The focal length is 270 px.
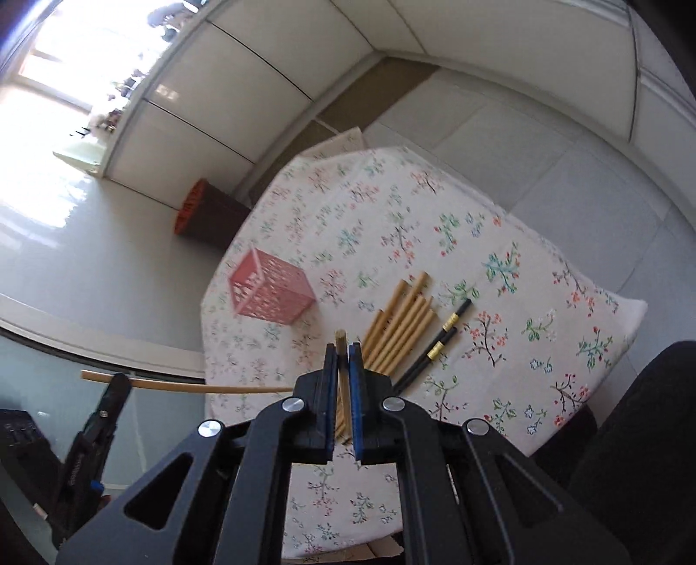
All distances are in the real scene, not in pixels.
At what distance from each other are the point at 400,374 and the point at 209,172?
3.964 ft

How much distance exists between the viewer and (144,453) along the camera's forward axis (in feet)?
1.081

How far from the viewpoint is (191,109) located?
2.601 feet

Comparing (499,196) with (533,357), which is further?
(499,196)

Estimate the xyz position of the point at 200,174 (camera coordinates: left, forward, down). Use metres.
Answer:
(0.664, 1.039, -0.522)

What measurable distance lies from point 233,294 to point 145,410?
1.162 feet

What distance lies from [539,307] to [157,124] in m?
1.311

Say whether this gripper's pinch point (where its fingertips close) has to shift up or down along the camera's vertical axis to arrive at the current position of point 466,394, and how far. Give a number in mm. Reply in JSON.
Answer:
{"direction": "down", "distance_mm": 72}

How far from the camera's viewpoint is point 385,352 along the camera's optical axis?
301 millimetres

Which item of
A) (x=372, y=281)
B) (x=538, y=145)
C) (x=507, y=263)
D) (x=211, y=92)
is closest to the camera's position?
(x=507, y=263)

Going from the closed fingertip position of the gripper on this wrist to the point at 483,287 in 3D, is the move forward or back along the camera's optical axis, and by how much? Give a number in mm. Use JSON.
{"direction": "forward", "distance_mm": 126}

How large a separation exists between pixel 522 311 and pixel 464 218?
0.419 feet

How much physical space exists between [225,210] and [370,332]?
0.931 metres

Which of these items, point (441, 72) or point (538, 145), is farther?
point (441, 72)

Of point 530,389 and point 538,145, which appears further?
point 538,145

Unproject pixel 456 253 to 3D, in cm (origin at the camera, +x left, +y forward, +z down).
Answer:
(-12.8, 28.3, -3.8)

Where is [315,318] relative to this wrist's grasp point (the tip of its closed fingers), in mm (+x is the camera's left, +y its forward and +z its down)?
(42, 260, 9)

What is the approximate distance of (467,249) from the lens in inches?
10.89

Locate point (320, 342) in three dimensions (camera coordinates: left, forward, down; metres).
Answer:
(0.033, 0.372, 0.077)

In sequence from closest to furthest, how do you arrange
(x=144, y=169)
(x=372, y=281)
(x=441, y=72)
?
(x=372, y=281) → (x=441, y=72) → (x=144, y=169)

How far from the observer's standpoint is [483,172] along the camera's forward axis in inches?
21.64

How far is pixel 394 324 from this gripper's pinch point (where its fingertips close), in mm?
185

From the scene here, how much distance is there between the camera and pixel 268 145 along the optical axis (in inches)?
43.16

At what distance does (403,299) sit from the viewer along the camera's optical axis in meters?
0.313

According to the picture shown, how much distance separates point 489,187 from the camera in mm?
535

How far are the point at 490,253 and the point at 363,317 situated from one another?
172 mm

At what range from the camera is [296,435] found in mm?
66
